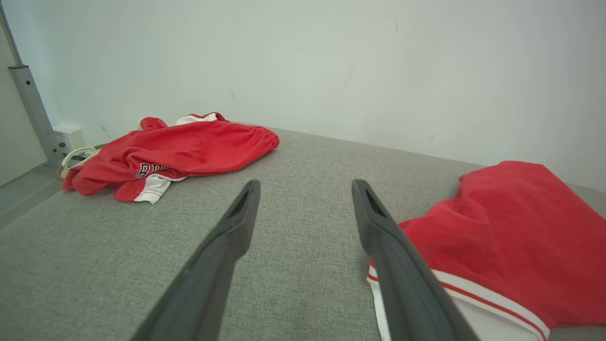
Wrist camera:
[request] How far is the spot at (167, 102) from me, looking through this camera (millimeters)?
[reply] 661 mm.
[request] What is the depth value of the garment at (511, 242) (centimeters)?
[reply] 21.6 cm.
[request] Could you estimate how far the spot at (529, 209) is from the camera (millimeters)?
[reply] 242 mm.
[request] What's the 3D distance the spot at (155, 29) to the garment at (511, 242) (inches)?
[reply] 31.9 in.
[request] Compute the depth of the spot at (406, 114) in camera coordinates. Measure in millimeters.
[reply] 600 mm.
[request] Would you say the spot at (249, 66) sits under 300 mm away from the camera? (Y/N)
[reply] N.
